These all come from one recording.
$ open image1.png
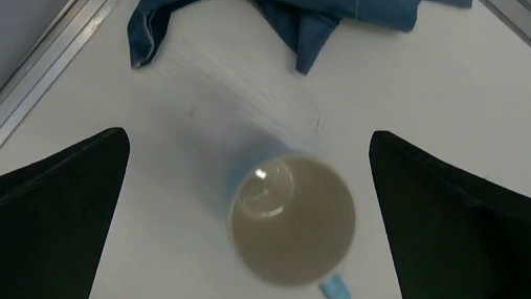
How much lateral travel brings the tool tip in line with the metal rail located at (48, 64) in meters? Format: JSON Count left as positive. {"left_m": 0.166}
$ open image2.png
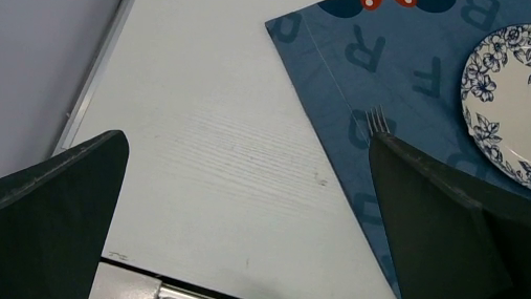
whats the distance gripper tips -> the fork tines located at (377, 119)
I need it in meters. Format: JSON {"result_m": 0.363}
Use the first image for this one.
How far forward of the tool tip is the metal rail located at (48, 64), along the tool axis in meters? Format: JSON {"result_m": 0.139}
